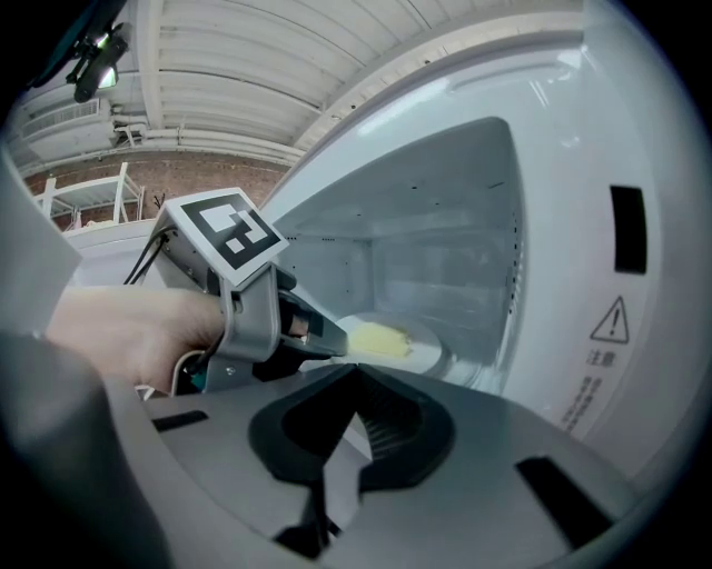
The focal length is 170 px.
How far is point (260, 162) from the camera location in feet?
6.13

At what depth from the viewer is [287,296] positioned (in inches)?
5.05

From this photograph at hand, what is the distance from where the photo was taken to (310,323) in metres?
0.14

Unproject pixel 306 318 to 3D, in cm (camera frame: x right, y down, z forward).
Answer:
(-4.4, 3.2, 14.1)

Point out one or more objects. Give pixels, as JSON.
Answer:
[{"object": "plate", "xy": [421, 353]}]

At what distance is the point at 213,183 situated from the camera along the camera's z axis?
1517 millimetres

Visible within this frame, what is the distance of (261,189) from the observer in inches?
77.36

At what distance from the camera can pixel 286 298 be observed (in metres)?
0.13

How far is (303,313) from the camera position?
140mm

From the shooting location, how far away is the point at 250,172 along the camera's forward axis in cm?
181.1
